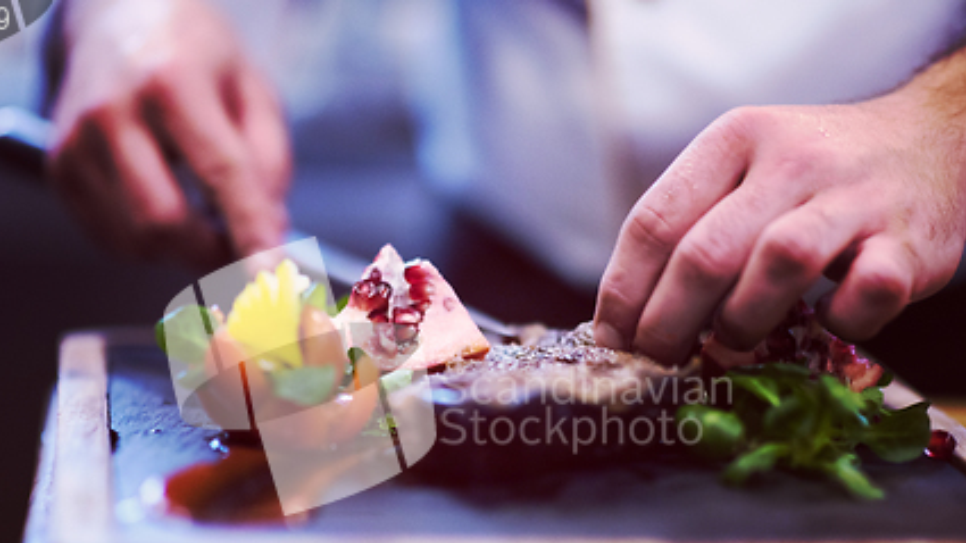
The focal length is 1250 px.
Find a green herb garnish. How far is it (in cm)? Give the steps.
Location: (805, 428)
Opposite edges: (678, 416), (928, 437)
Apparent size = √((928 − 678)² + (437 − 416)²) = 251 px
Real size ≈ 8.3 cm
Distance = focal length × real size ÷ apparent size = 1250 × 8.3 ÷ 251 = 41.3 cm
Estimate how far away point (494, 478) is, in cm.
40.5
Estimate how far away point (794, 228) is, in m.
0.415
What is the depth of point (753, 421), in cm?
42.2
